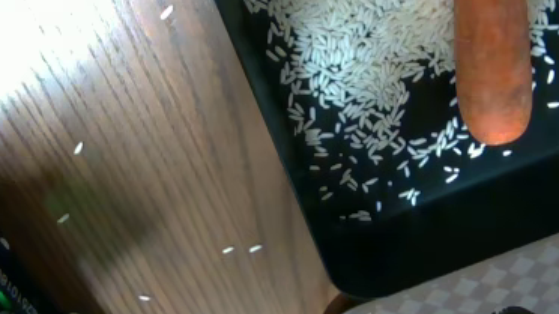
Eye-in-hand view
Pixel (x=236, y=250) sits 25.5 cm from the camera.
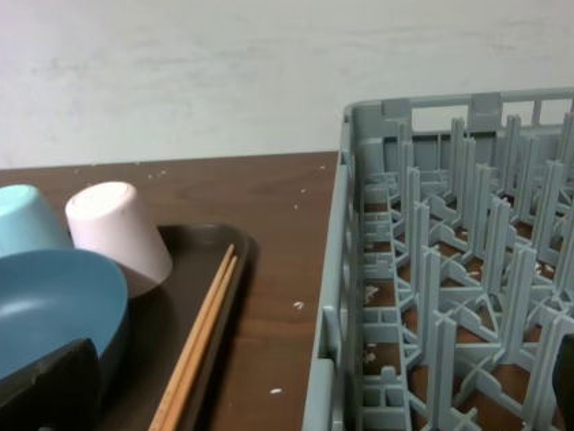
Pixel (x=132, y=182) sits 61.4 cm from the camera.
